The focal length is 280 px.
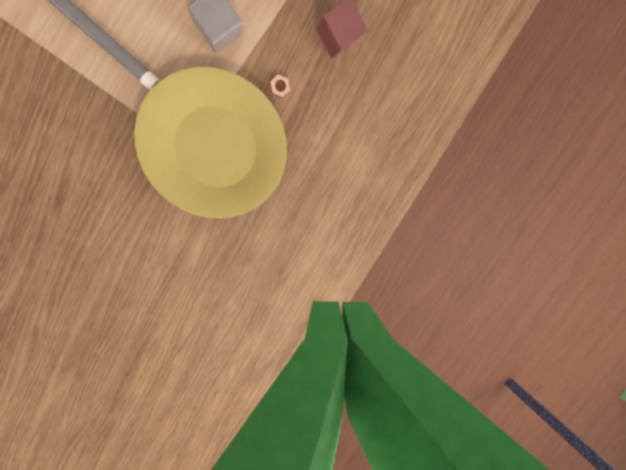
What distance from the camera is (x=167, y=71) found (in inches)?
11.50

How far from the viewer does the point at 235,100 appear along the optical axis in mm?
306

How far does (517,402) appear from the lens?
168.9 centimetres

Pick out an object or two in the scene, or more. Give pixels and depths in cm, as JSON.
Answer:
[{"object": "marker", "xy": [106, 41], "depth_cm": 26.2}, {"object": "block", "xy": [216, 22], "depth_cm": 26.1}, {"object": "plate", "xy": [210, 142], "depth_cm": 31.8}, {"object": "nut", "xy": [284, 81], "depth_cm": 31.3}, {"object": "cube", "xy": [340, 27], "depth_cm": 28.7}]

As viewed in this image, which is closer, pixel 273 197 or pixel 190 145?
pixel 190 145

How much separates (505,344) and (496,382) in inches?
10.18

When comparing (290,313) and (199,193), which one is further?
(290,313)

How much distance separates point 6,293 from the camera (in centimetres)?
32.0

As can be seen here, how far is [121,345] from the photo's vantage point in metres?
0.37

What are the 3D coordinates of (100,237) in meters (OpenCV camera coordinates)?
(-0.245, 0.003, 0.325)

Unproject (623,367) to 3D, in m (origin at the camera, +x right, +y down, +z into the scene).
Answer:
(2.033, 0.867, 1.850)

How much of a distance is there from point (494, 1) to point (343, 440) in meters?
1.71

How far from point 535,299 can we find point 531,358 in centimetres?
40.6

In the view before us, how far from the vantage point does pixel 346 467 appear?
1.50 meters

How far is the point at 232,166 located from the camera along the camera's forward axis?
1.086 ft

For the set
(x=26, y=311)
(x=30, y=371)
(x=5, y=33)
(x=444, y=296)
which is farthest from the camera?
(x=444, y=296)

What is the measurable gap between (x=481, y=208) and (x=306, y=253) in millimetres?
1083

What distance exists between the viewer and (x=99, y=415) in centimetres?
39.4
